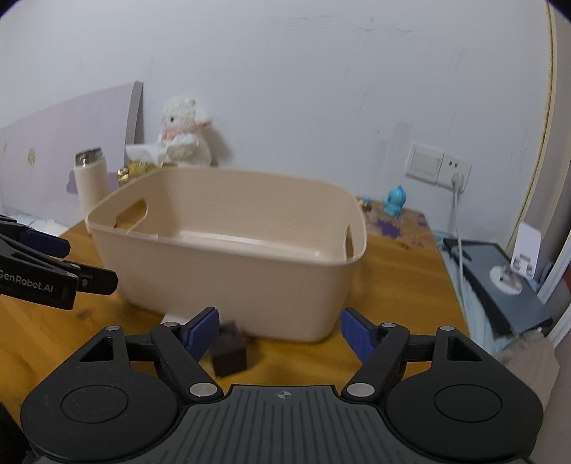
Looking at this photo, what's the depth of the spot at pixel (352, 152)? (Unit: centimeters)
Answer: around 60.4 cm
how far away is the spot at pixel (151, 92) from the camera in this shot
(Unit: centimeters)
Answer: around 62.2 cm
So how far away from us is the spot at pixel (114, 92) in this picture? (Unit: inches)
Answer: around 23.3 in
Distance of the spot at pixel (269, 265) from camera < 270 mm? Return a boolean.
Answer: true
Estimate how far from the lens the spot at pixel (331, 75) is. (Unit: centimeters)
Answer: around 51.6 cm
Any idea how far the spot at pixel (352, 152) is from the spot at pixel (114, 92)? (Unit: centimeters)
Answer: around 74.4 cm
